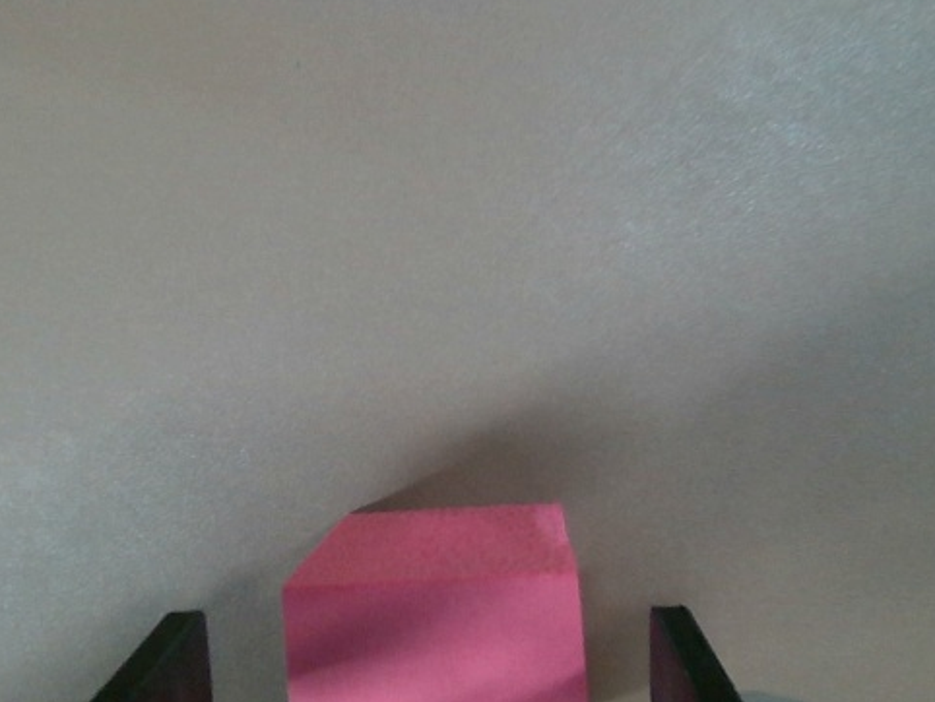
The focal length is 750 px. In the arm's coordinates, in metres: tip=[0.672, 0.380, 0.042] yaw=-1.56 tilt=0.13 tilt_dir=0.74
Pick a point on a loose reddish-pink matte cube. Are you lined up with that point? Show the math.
Loose reddish-pink matte cube: at (435, 652)
Where the gripper would land: (432, 617)
Error right in the picture ≈ 0.003 m
Error up in the picture ≈ -0.002 m
Picture right, in the arm's axes = (cos(yaw), sin(yaw)) = (cos(-1.56), sin(-1.56)) = (0.011, -1.000)
Picture up, in the arm's axes = (-sin(yaw), cos(yaw)) = (1.000, 0.011)
Move = error right × picture right + error up × picture up = 0.003 × (0.011, -1.000) + (-0.002) × (1.000, 0.011) = (-0.002, -0.003) m
Goal = tip + move = (0.672, 0.380) + (-0.002, -0.003) = (0.670, 0.377) m
Distance to move = √((-0.002)² + (-0.003)²) = 0.004 m
Lined up (within 0.02 m)? 0.004 < 0.02, so yes
